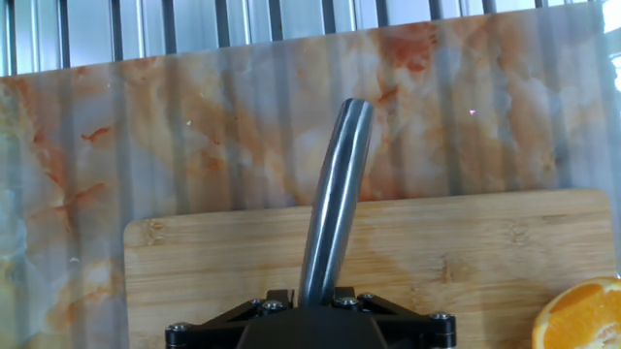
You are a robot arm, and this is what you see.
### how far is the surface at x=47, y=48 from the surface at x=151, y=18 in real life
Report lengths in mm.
82mm.

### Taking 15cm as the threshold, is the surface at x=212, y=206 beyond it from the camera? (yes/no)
Yes.

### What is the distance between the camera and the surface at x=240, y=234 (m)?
0.304m.

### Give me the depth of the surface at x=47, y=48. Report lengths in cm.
33.0cm.

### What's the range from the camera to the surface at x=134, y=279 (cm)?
30.1cm.

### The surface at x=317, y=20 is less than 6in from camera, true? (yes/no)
No.

